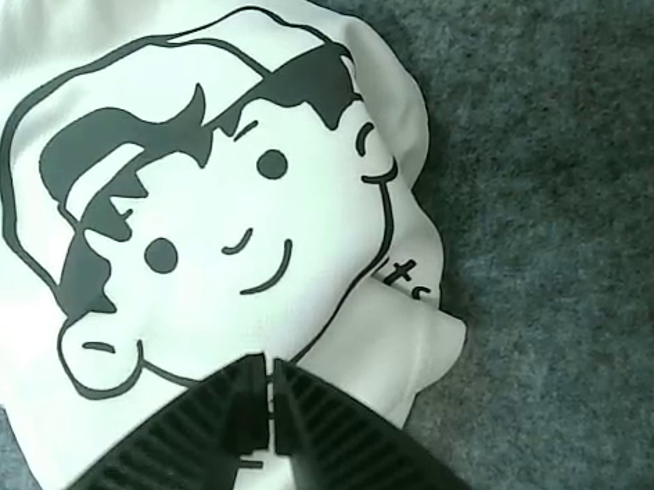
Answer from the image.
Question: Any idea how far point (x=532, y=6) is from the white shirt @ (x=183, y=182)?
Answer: The distance is about 13.8 centimeters.

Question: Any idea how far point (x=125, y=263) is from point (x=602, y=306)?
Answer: The distance is about 16.7 centimeters.

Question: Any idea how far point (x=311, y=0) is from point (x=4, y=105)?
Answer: The distance is about 11.5 centimeters.

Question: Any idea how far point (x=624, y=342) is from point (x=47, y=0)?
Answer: The distance is about 23.4 centimeters.

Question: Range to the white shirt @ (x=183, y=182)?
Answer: Around 19.1 centimeters.

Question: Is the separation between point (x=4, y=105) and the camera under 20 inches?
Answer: Yes

